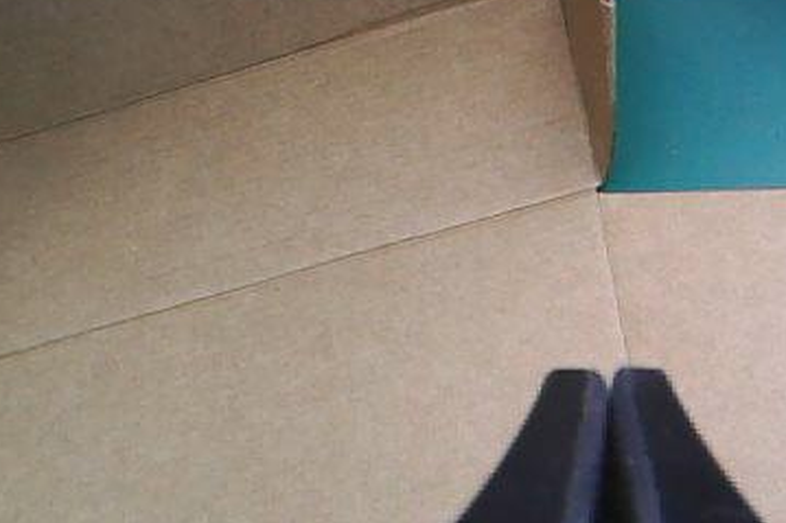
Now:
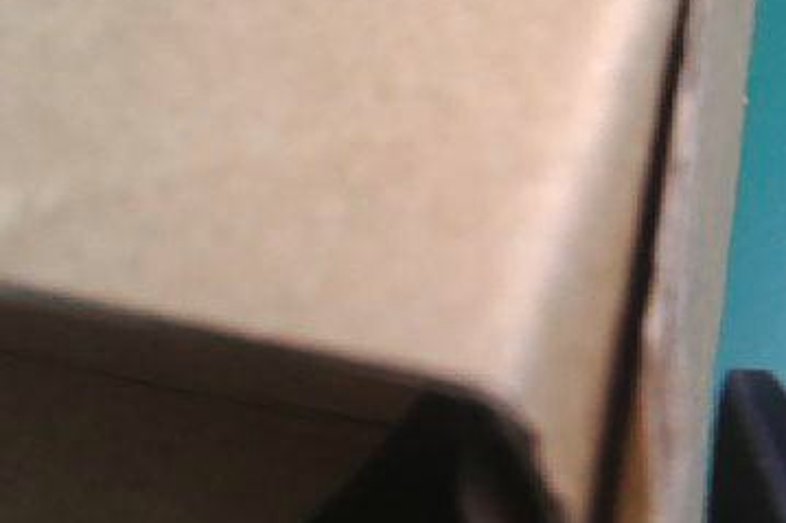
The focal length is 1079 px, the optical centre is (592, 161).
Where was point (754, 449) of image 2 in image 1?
on the gripper
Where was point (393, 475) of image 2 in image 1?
on the gripper
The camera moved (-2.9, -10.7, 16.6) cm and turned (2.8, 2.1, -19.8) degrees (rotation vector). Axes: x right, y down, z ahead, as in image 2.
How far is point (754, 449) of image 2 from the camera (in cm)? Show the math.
In image 1: it moves with the camera, so can't triangulate
Estimated depth ≈ 9.8 cm
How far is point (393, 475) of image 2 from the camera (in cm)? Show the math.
In image 1: it moves with the camera, so can't triangulate
Estimated depth ≈ 9.2 cm
